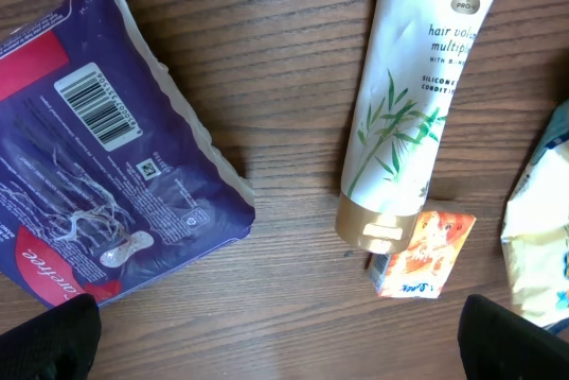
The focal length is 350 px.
Operator: Suppose two copies of the barcode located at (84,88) slid sideways at the same speed in opposite directions. Which way, left or right, is the one that exits the photo first going?
Robot: left
Operator: Does reaching the barcode with the camera take a longer move than reaching the small orange packet located at (409,274)?
Robot: no
Operator: Moving straight at a fixed speed, which of the barcode or the small orange packet located at (409,274) would take the camera more seconds to touch?
Robot: the small orange packet
Operator: If the aim is to nudge the small orange packet located at (409,274) so it ends up further from the barcode, should the gripper contact the small orange packet located at (409,274) on its right or left side from the camera's perspective?
Robot: left
